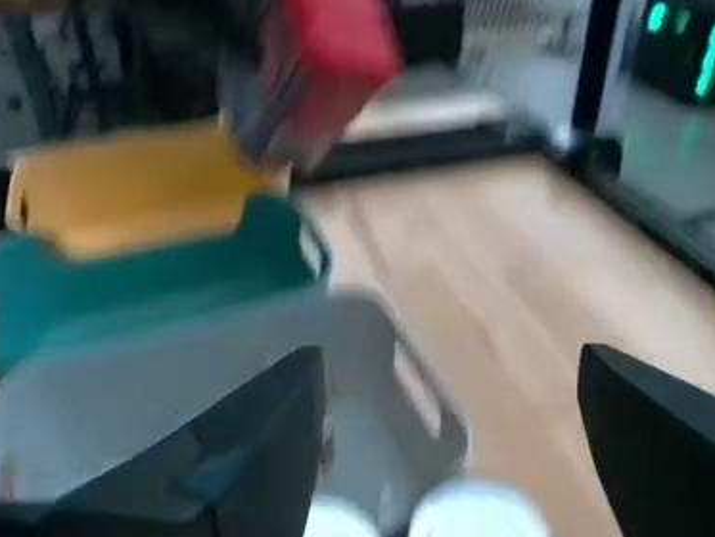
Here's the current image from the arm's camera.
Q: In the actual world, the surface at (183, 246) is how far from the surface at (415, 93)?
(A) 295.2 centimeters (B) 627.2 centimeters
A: A
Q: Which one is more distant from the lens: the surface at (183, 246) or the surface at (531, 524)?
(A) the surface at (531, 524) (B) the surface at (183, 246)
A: B
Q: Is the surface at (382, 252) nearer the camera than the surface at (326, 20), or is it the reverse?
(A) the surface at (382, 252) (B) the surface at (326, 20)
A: B
